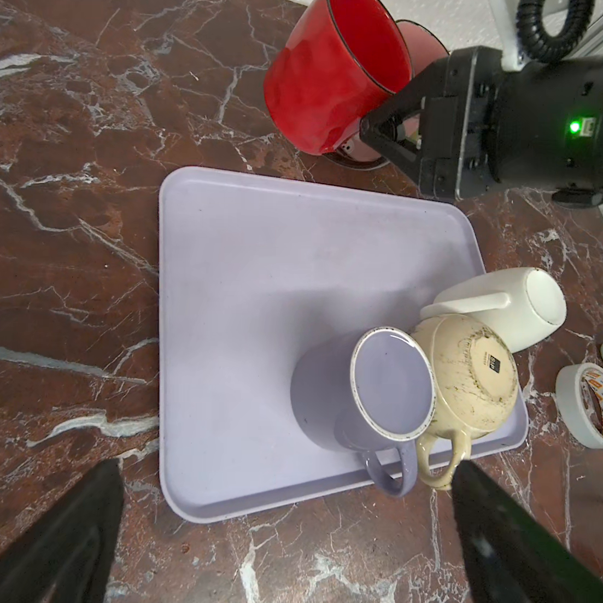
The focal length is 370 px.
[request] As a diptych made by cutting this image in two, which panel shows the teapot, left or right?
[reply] right
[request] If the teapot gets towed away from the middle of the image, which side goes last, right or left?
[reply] left
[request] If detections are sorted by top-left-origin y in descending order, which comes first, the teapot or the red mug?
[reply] the teapot
